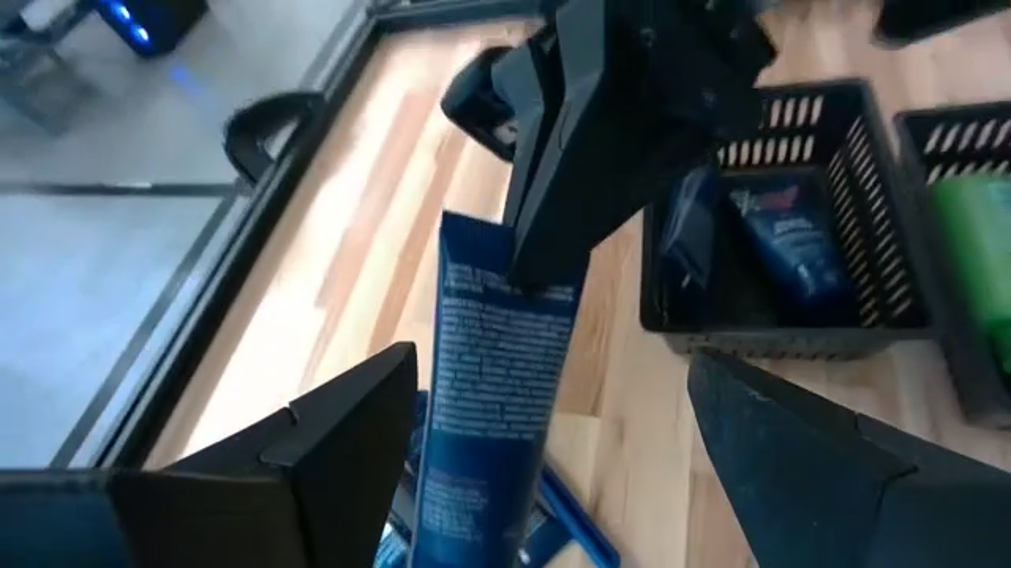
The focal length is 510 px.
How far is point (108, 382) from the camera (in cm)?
159.0
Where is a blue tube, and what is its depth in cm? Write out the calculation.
Position in the image: (490, 379)
Edge pixels: (430, 390), (553, 401)
Size in the image = sqrt((553 - 430)**2 + (401 - 390)**2) = 123 px
Actual size ~ 3.2 cm
Depth = focal length * actual size / size in the image = 510 * 3.2 / 123 = 13.3 cm
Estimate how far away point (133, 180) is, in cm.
226.4
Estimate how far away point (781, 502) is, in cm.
7.6
